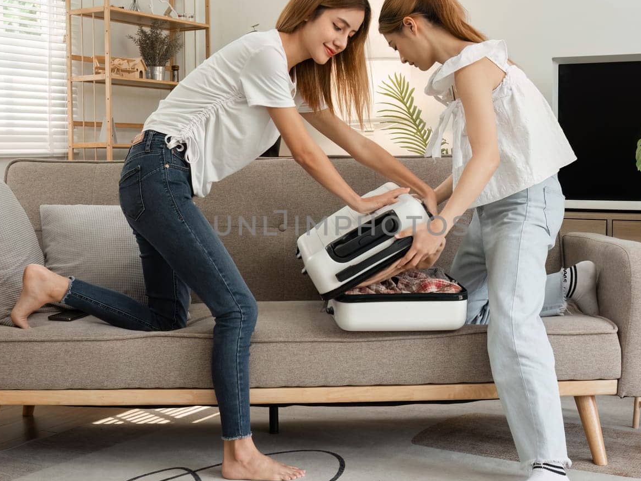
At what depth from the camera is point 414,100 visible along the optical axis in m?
4.23

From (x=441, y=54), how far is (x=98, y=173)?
47.4 inches

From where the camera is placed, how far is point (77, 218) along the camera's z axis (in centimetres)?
248

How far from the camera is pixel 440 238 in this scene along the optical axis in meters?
1.94

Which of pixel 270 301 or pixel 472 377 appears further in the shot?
pixel 270 301

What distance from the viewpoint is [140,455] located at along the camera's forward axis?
232cm

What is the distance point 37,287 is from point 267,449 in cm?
77

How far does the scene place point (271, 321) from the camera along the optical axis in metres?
2.15

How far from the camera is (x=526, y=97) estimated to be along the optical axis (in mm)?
2073

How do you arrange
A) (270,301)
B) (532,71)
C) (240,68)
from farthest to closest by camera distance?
(532,71) > (270,301) > (240,68)

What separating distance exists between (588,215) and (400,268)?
181cm

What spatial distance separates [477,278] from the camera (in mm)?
2300

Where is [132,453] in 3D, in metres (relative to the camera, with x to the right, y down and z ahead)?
(-0.53, 0.60, 2.34)

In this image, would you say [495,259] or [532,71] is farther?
[532,71]

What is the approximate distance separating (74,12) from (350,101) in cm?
231

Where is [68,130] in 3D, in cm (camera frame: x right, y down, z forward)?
(-126, -55, 412)

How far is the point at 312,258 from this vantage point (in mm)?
2010

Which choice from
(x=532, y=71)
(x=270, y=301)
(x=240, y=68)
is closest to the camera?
(x=240, y=68)

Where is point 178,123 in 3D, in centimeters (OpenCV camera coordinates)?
(-35, -29, 202)

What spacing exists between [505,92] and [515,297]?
521 millimetres

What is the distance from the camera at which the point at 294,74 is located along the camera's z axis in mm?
2132

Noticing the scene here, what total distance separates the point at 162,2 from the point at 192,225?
9.75 ft
